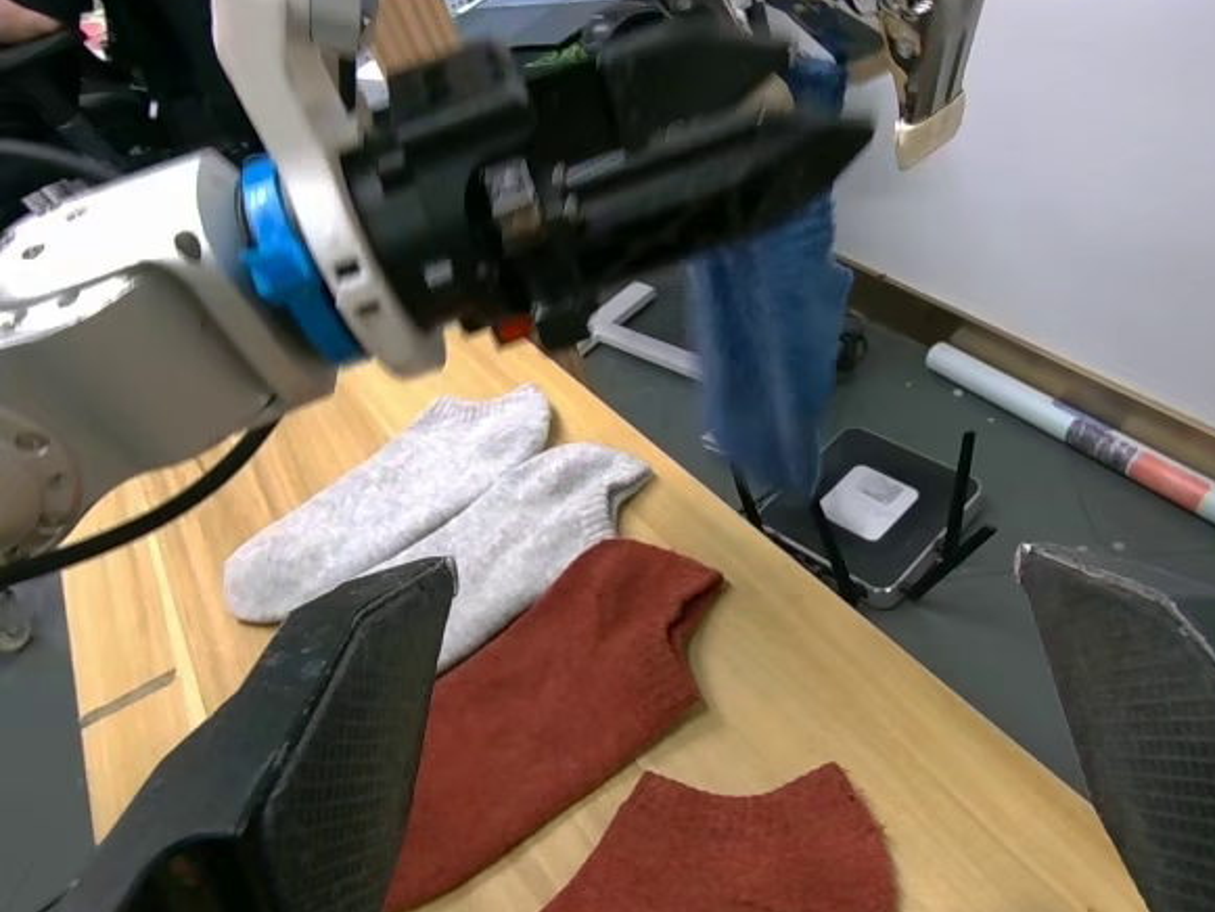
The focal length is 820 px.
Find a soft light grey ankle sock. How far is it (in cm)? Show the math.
Pixel: (448, 457)
Edges: (234, 614), (539, 389)
Size in the image = sqrt((539 - 234)**2 + (614 - 389)**2) = 379 px
Actual size ~ 18.8 cm
Distance from the camera = focal length * actual size / size in the image = 820 * 18.8 / 379 = 40.7 cm
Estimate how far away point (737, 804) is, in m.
0.28
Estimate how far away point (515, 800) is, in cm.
29.9
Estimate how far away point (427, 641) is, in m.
0.09
